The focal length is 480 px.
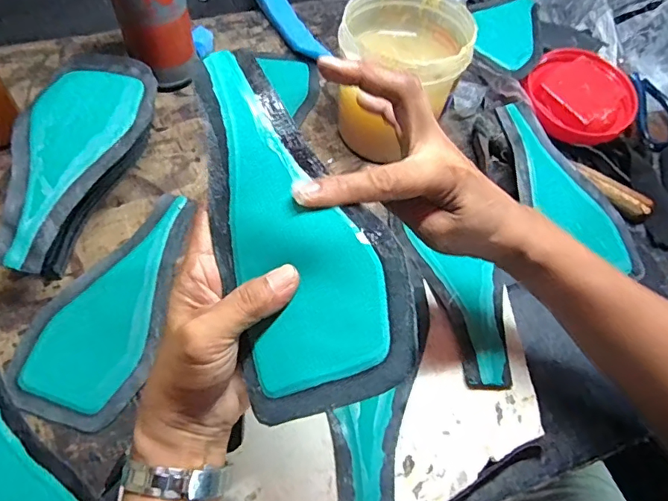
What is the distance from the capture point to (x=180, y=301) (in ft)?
0.839

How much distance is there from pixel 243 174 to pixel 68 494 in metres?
0.245

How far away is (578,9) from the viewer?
62.9 cm

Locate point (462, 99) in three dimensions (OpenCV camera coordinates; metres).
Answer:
(0.145, -0.171, 0.544)

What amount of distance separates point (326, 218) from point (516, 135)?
326 mm

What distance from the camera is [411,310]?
8.85 inches

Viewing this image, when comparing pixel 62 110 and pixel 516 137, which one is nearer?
pixel 62 110

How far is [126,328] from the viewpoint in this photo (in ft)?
1.256

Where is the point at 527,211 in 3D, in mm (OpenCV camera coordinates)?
(125, -25, 310)

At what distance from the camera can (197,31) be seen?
22.54 inches

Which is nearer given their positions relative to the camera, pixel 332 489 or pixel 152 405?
pixel 152 405

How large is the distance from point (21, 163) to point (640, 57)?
0.700m

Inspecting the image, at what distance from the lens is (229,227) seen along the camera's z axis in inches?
10.52

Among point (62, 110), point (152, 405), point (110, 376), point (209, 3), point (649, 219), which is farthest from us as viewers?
point (209, 3)

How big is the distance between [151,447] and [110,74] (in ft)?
1.139

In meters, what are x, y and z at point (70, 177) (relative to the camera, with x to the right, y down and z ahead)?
(-0.218, -0.061, 0.397)

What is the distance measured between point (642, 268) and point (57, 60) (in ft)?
2.205

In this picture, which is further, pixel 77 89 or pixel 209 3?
pixel 209 3

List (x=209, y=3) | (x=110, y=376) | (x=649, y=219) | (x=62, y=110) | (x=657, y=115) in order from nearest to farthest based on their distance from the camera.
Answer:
(x=110, y=376) → (x=62, y=110) → (x=649, y=219) → (x=657, y=115) → (x=209, y=3)

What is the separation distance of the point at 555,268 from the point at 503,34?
0.368 m

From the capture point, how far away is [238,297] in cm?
24.6

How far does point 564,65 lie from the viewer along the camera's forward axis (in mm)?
553

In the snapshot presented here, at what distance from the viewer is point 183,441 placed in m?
0.256
